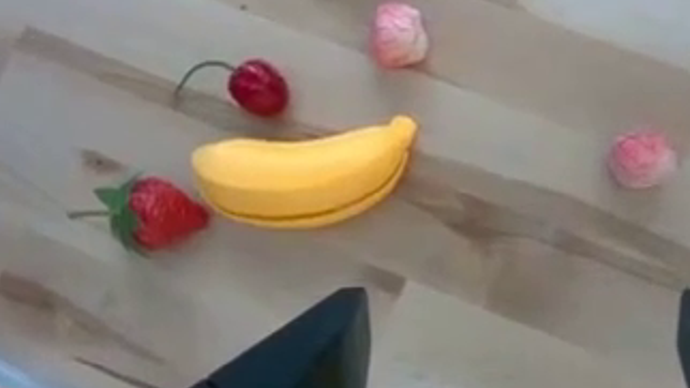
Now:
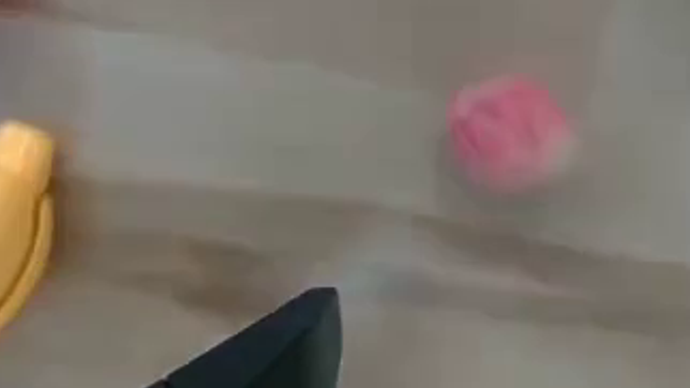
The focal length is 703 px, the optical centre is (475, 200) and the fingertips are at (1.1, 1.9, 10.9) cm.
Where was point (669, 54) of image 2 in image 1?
out of view
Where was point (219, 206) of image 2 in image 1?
[482, 178]
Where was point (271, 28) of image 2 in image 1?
[529, 97]
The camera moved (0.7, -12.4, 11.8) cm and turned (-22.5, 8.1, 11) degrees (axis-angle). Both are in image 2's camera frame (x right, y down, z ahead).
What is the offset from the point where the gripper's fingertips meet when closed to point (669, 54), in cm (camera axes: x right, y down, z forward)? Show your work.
Match in image 1: out of view, so can't triangulate
Estimated depth ≈ 16.2 cm
Right of the camera = (x - centre x) · depth / focal length = (669 - 475) · 16.2 / 703 = 4.5 cm
Down from the camera = (y - centre y) · depth / focal length = (54 - 200) · 16.2 / 703 = -3.4 cm
Offset = (right, down, depth) - fingertips = (4.5, -3.4, 16.2) - (1.1, 1.9, 10.9) = (3.4, -5.3, 5.3) cm
Between the fingers? no
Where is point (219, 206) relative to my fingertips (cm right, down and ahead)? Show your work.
Match in image 1: (482, 178)
Lens distortion: small
Without the rotation = (482, 178) rotated by (22.5, -8.1, -11) degrees = (344, -108)
Disparity in y = -108 - 206 = -314 px
Pixels from centre = -108 - 200 = -308 px
Depth = (focal length · move down - pixels from centre · move ahead) / disparity = (703 · (-12.4) - (-308) · 11.8) / (-314) = (-8717.2 - (-3634.4)) / (-314) = -5082.8 / (-314) = 16.2 cm
Right of the camera = (x - centre x) · depth / focal length = (219 - 475) · 16.2 / 703 = -5.9 cm
Down from the camera = (y - centre y) · depth / focal length = (206 - 200) · 16.2 / 703 = 0.1 cm
Offset = (right, down, depth) - fingertips = (-5.9, 0.1, 16.2) - (1.1, 1.9, 10.9) = (-7.0, -1.8, 5.3) cm
Between the fingers? no
